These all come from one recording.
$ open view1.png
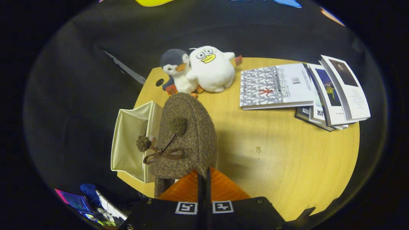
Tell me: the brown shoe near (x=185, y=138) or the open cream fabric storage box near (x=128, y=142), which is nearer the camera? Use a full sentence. Of the open cream fabric storage box near (x=128, y=142) and the brown shoe near (x=185, y=138), the one nearer the lens is the brown shoe.
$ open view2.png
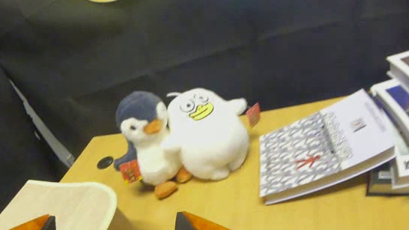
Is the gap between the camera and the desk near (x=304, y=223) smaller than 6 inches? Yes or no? No
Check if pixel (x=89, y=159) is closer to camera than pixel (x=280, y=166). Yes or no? No
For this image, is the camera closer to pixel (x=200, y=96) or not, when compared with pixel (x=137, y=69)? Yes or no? Yes
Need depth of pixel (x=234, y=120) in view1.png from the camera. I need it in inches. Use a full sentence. From the lens, pixel (x=234, y=120) in view1.png is about 16.9 inches away.
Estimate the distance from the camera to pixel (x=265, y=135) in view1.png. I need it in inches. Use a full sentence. Relative to the camera, pixel (x=265, y=135) in view1.png sits at a depth of 14.6 inches.
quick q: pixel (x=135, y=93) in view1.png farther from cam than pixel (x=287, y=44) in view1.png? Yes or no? Yes
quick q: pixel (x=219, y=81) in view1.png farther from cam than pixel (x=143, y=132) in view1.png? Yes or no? No
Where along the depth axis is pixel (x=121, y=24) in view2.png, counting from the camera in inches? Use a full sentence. The range from the camera to pixel (x=121, y=24) in view2.png is 27.3 inches.
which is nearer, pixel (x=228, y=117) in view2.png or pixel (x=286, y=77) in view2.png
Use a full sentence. When pixel (x=228, y=117) in view2.png and pixel (x=286, y=77) in view2.png are compared by distance to the camera, the closer is pixel (x=228, y=117) in view2.png.
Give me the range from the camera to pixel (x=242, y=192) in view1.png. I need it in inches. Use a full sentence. As far as I can tell, pixel (x=242, y=192) in view1.png is 3.2 inches from the camera.
